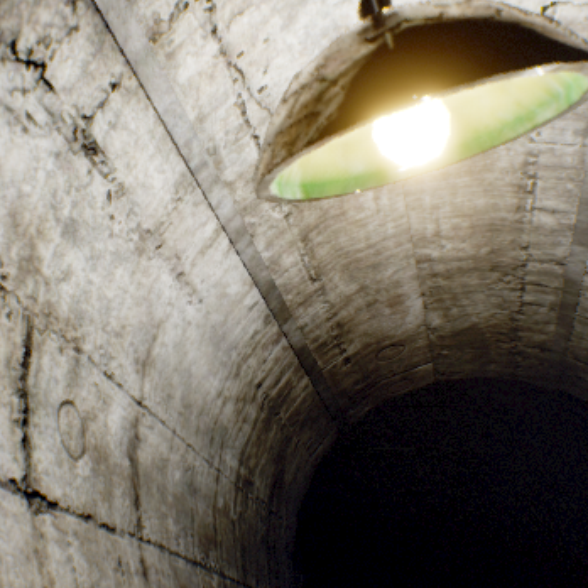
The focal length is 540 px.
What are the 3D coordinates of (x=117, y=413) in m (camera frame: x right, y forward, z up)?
(-0.41, 1.23, -0.27)

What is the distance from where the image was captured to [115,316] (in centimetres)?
116

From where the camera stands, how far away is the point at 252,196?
1261 millimetres

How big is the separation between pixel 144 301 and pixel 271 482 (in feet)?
3.81

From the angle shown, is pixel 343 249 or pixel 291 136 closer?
pixel 291 136

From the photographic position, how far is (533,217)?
148 centimetres

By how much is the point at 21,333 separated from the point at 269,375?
941mm

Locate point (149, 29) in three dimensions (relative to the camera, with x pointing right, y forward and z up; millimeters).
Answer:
(-252, 894, 460)

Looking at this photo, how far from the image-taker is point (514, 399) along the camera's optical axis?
3.70 meters

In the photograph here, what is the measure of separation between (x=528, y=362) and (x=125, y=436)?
61.4 inches

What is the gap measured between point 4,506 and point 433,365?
168 centimetres

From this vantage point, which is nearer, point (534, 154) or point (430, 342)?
point (534, 154)

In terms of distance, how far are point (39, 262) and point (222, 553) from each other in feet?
3.95

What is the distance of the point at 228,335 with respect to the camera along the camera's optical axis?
152cm

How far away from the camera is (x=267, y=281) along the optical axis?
1468 millimetres

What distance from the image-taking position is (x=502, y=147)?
1.30 m

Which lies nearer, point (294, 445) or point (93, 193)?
point (93, 193)

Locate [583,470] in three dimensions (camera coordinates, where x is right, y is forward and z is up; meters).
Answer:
(1.65, 3.34, -1.01)

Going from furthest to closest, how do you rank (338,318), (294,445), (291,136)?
(294,445)
(338,318)
(291,136)

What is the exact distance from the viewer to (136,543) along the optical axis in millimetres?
1294

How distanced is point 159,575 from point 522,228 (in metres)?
1.32

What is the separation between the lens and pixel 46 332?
3.29 ft

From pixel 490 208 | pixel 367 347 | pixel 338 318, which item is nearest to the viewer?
pixel 490 208
